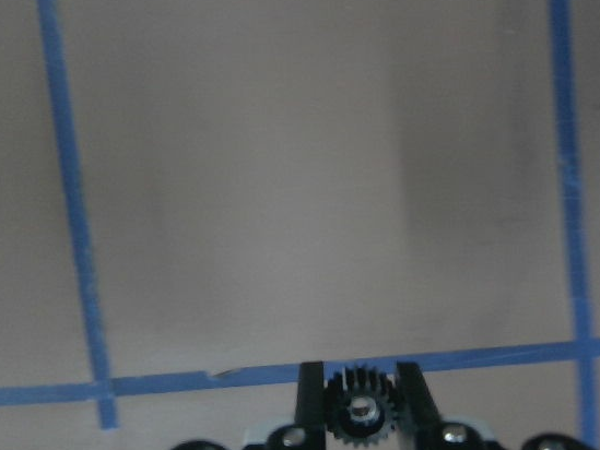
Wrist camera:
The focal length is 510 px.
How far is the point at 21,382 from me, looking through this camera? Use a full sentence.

The distance between the lens and the point at 21,382 is 278 mm.

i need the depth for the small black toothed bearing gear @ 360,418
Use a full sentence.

The picture puts the small black toothed bearing gear @ 360,418 at a depth of 143 mm.

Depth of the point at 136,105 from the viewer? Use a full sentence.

The camera depth at the point at 136,105 is 253 mm.

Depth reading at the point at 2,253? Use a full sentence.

Along the camera's viewing axis, the point at 2,253 is 268 mm out.

